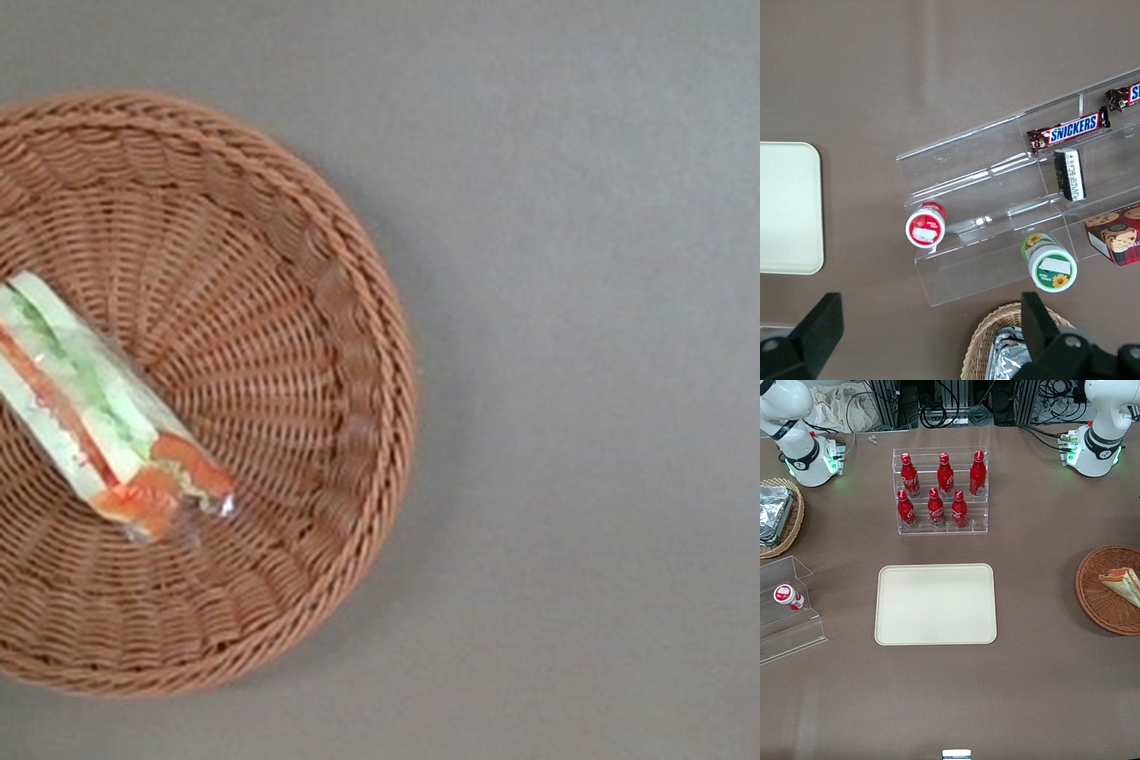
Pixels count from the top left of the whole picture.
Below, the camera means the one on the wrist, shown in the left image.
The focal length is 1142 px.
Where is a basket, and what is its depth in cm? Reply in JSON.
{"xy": [298, 274], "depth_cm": 57.7}
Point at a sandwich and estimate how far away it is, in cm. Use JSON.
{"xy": [95, 403], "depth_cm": 50.5}
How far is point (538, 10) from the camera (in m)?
0.569
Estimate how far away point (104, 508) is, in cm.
50.5
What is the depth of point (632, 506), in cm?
61.3
